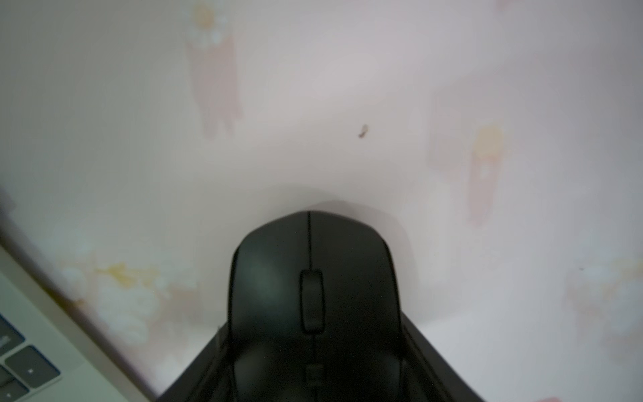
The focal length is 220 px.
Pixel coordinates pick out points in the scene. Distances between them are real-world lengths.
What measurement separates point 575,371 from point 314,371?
0.121 meters

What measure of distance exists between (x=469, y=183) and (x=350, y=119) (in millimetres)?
46

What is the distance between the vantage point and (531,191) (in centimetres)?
7.9

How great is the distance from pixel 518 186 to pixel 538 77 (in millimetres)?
33

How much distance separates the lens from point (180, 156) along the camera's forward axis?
7.4 cm

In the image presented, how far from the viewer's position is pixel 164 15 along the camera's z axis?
6.5cm

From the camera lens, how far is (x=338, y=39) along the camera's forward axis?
6.7 centimetres

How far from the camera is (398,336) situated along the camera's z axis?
74 millimetres

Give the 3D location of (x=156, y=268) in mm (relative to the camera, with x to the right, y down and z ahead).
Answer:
(-59, 25, 83)

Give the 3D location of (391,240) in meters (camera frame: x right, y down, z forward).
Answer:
(0.027, 0.015, 0.083)

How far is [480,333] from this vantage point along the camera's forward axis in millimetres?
93

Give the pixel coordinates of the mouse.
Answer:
[313, 278]

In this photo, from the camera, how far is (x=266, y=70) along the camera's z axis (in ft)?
0.225

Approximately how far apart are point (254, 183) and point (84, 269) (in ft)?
0.233

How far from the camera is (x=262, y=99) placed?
2.79 inches

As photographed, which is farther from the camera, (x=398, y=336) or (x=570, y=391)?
(x=570, y=391)

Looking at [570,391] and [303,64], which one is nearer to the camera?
[303,64]

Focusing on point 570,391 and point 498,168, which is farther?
point 570,391
